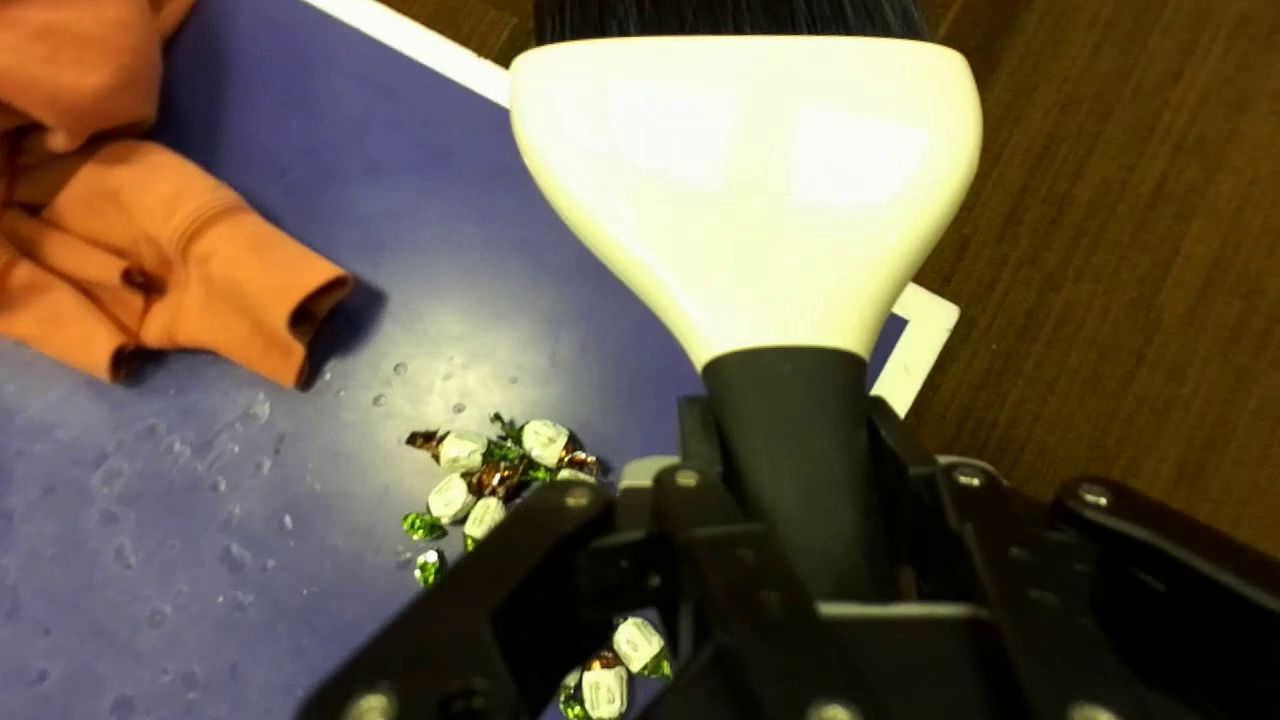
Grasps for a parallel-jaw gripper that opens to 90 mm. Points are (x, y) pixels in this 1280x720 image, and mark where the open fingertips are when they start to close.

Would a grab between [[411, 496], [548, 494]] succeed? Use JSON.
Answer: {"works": true}

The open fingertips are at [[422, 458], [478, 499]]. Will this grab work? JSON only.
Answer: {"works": false, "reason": "too_narrow"}

